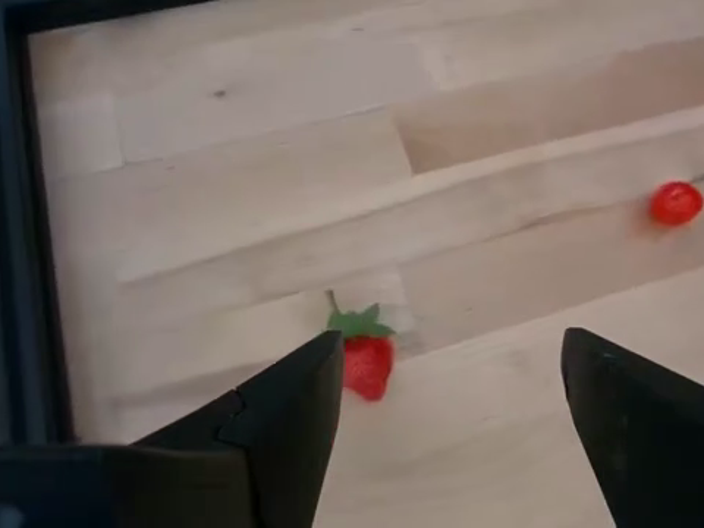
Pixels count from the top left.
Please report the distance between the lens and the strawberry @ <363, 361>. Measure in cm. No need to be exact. ~22 cm
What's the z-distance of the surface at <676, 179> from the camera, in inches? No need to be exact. ~10 in
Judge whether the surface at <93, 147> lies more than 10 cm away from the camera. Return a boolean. true
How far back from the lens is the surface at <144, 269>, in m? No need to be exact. ~0.24 m
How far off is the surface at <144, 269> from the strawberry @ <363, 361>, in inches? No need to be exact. ~5 in
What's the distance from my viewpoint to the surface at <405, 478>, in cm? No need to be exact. ~22 cm
